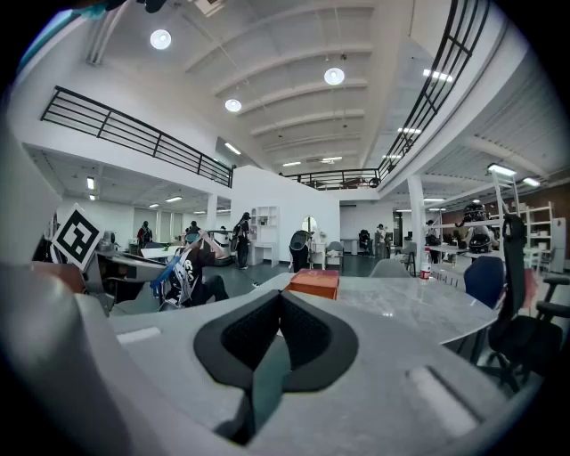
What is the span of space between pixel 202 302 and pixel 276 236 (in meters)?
3.11

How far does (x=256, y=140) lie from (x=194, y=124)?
332.8cm

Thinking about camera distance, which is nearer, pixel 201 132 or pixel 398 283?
pixel 398 283

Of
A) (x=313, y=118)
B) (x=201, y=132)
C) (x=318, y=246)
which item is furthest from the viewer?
(x=313, y=118)

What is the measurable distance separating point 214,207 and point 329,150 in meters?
6.51

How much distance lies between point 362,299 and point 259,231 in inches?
158.44

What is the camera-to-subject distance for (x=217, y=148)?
535.1 cm

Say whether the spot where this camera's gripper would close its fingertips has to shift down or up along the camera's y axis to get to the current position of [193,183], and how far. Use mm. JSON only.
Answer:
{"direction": "up", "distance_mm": 1360}

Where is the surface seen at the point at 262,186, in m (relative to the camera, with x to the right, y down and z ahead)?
(-0.678, -1.328, 4.526)

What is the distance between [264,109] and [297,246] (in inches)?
228.70

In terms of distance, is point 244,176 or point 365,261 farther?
point 244,176

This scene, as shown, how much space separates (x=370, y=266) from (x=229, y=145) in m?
7.37

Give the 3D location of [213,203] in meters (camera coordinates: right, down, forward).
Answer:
(-2.398, -0.750, 4.384)

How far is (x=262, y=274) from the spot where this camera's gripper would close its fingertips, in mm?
3329

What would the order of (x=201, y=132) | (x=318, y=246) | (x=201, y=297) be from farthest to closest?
1. (x=201, y=132)
2. (x=318, y=246)
3. (x=201, y=297)

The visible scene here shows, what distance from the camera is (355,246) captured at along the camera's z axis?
527.9 cm

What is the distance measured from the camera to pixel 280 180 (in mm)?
4338

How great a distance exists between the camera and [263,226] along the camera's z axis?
4375 mm

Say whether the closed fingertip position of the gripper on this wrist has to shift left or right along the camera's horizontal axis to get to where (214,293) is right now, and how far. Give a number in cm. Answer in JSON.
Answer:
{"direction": "left", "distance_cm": 81.6}

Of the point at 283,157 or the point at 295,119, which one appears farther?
the point at 283,157

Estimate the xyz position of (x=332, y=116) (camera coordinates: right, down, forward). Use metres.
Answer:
(2.164, -4.637, 4.614)

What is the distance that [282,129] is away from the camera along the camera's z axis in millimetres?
5692

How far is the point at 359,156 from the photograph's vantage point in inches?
250.18

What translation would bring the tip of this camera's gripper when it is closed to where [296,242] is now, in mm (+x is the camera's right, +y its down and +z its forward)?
(296, 309, 2598)

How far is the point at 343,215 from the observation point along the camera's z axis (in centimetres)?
550.3

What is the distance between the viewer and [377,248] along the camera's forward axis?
192.16 inches

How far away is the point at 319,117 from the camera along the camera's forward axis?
15.736 ft
